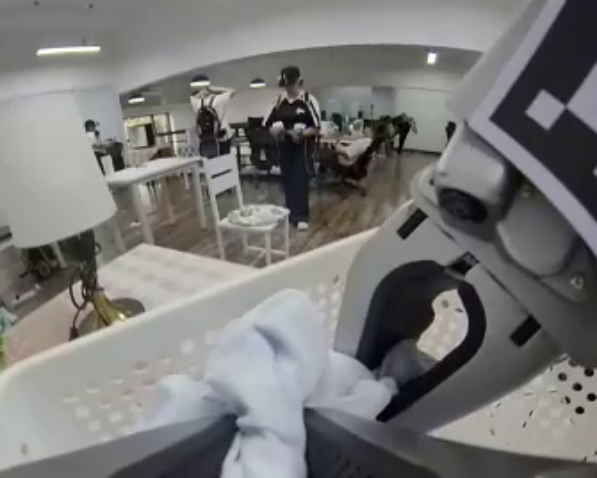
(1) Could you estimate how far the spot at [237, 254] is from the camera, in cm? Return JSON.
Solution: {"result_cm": 229.5}
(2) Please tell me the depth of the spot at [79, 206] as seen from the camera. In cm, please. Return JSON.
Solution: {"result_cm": 27.6}
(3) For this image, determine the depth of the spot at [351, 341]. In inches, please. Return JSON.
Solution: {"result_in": 5.0}
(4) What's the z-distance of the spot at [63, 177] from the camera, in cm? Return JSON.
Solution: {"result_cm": 25.9}
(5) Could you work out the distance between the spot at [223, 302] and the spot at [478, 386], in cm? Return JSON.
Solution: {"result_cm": 14.1}
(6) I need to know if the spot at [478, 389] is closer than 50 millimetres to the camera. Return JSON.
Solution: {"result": false}
